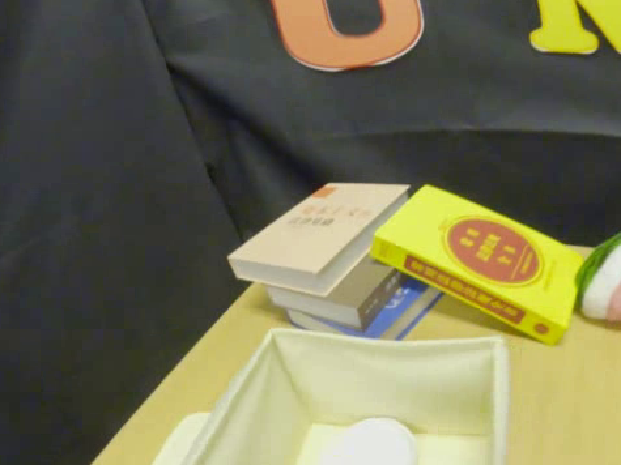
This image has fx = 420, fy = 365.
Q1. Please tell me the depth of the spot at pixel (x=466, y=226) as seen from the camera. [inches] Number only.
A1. 20.9

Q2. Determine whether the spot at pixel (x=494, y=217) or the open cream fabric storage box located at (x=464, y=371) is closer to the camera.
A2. open cream fabric storage box located at (x=464, y=371)

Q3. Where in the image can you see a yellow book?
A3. (x=484, y=260)

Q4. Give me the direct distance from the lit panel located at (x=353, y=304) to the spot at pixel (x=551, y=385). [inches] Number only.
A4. Not visible

